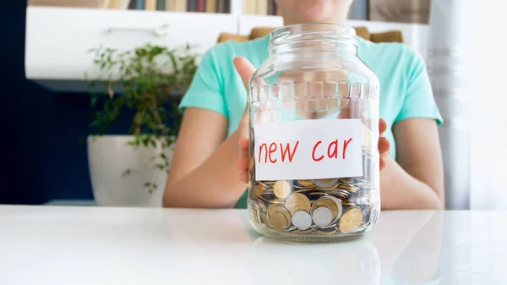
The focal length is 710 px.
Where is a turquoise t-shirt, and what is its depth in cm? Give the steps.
Position in the image: (378, 56)
Edges: (193, 81), (428, 84)
Apparent size = √((428 − 193)² + (84 − 81)²) = 235 px
True size ≈ 43.2 cm
Distance from the camera = focal length × true size ÷ apparent size = 710 × 43.2 ÷ 235 = 130.5 cm
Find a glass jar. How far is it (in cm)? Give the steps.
Position in the image: (313, 137)
Edges: (313, 24), (313, 240)
Apparent size = 240 − 24 = 216 px
True size ≈ 23.8 cm
Distance from the camera = focal length × true size ÷ apparent size = 710 × 23.8 ÷ 216 = 78.2 cm
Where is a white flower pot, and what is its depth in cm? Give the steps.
Position in the image: (116, 167)
Edges: (88, 150), (163, 193)
Apparent size = √((163 − 88)² + (193 − 150)²) = 86 px
True size ≈ 21.0 cm
Distance from the camera = focal length × true size ÷ apparent size = 710 × 21.0 ÷ 86 = 173.4 cm
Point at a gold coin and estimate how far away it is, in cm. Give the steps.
Position in the image: (329, 205)
Edges: (314, 201), (342, 211)
Apparent size = √((342 − 314)² + (211 − 201)²) = 30 px
True size ≈ 3.2 cm
Distance from the camera = focal length × true size ÷ apparent size = 710 × 3.2 ÷ 30 = 75.7 cm
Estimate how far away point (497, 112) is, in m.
1.62
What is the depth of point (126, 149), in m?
1.74
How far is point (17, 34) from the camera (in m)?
2.02
